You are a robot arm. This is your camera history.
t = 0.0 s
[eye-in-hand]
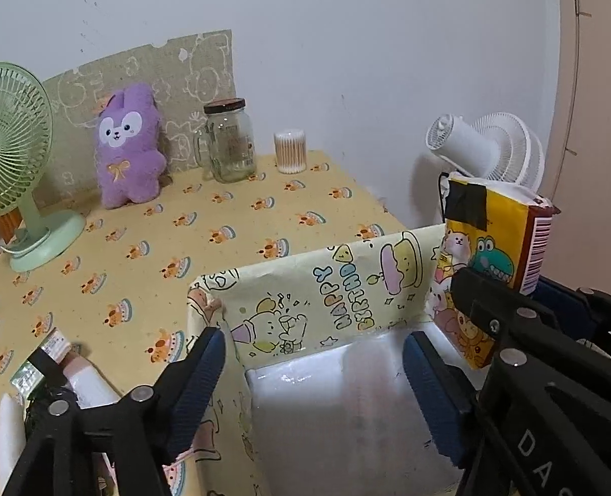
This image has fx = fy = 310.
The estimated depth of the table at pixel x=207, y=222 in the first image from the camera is 0.427 meters.
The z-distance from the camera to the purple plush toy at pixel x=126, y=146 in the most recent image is 0.455 meters.
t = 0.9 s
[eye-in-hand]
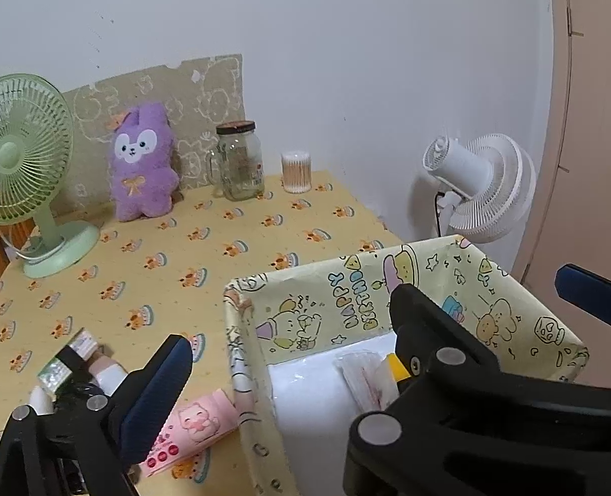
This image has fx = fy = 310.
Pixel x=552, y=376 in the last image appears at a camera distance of 0.141 meters.
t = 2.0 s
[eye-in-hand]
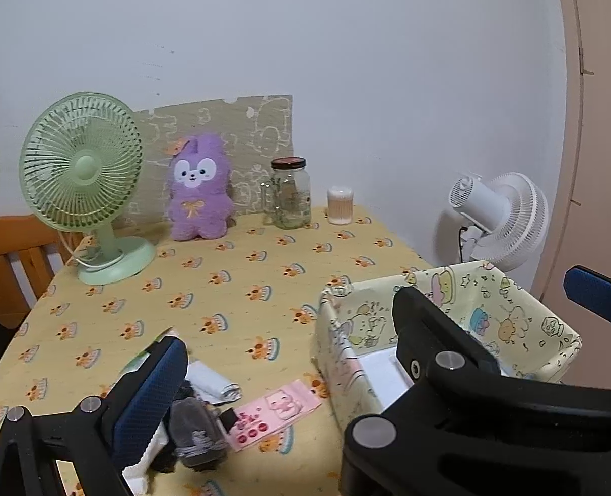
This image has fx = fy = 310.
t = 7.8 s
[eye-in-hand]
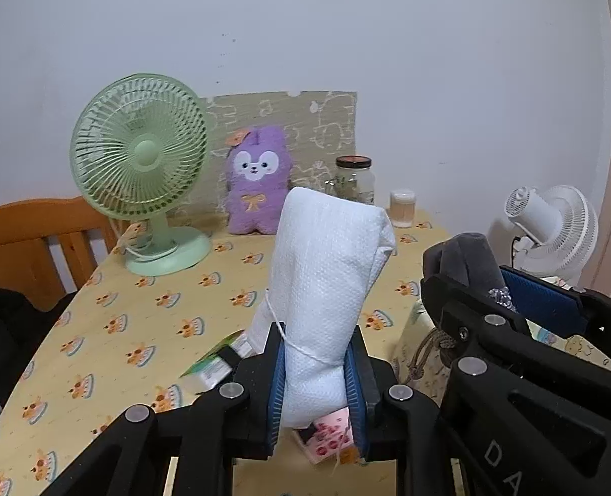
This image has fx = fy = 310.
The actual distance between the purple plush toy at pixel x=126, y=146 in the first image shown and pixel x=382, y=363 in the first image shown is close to 0.512 meters.
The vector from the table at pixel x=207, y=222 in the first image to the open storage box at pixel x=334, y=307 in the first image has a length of 0.288 meters.
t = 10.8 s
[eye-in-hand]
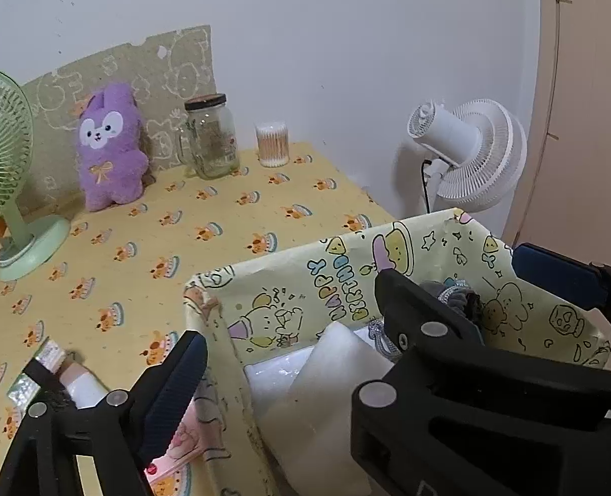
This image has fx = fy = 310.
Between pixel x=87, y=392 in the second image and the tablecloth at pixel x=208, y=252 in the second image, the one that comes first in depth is pixel x=87, y=392 in the second image.
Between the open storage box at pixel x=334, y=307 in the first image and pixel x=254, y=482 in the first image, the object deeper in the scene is the open storage box at pixel x=334, y=307 in the first image.
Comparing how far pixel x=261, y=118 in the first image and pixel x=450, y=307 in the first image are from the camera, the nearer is pixel x=450, y=307 in the first image.
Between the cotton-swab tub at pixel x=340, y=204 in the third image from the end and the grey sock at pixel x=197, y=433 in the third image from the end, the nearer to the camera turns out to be the grey sock.
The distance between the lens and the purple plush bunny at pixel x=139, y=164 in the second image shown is 0.498 meters.
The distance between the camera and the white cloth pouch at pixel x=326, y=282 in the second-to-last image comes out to 0.101 meters.
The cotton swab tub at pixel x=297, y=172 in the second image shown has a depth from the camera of 0.583 meters.
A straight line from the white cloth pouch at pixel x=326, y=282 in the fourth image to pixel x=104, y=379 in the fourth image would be 0.335 meters long.
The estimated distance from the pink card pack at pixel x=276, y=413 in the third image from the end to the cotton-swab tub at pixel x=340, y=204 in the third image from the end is 0.489 meters.
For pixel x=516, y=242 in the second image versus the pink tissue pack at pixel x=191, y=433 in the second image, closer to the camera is the pink tissue pack at pixel x=191, y=433 in the second image.
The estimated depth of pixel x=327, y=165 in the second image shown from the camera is 0.734 meters.
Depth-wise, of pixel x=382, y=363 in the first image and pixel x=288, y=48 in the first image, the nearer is pixel x=382, y=363 in the first image.
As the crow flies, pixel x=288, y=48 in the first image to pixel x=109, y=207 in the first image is 0.469 meters.
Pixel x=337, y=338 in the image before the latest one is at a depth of 0.101 meters.
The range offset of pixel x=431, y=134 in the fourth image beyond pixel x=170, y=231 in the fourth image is 0.093 meters.
